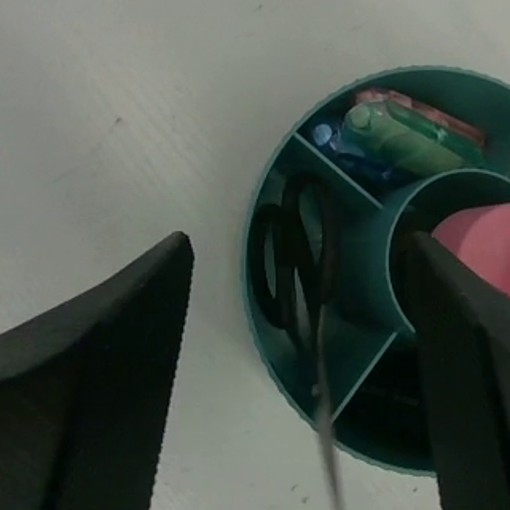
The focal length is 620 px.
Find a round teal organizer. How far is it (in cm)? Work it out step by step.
Location: (368, 332)
Opposite edges: (328, 375), (434, 67)
Apparent size = √((434 - 328)² + (375 - 67)²) = 326 px
True size ≈ 12.1 cm
Depth = focal length · true size / apparent size = 620 · 12.1 / 326 = 23.0 cm
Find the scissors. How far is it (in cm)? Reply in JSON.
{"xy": [276, 222], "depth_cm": 23.2}
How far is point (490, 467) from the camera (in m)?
0.086
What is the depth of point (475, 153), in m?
0.249
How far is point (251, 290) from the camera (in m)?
0.226
